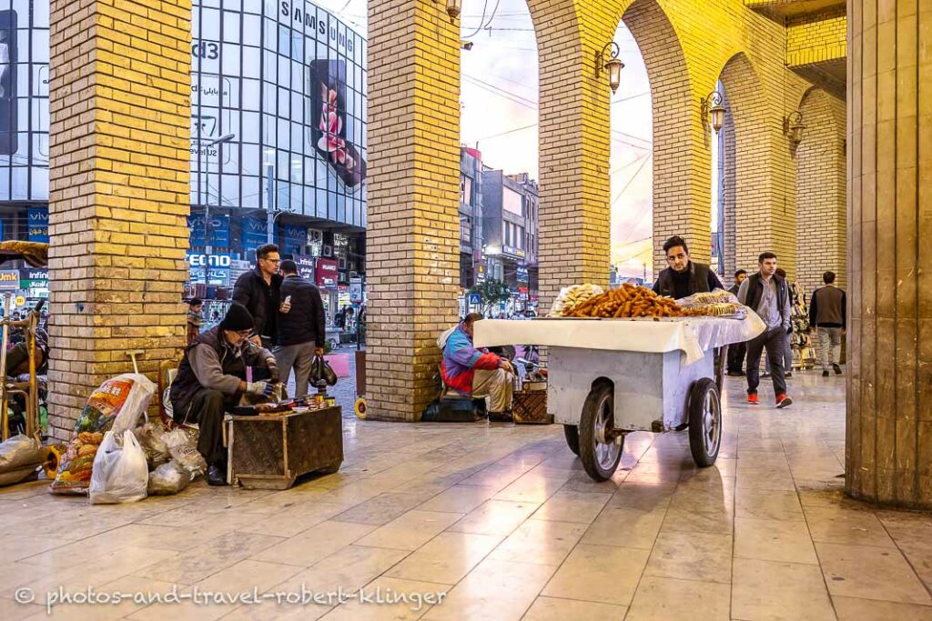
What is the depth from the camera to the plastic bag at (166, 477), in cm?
487.1
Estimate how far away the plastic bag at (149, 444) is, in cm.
514.5
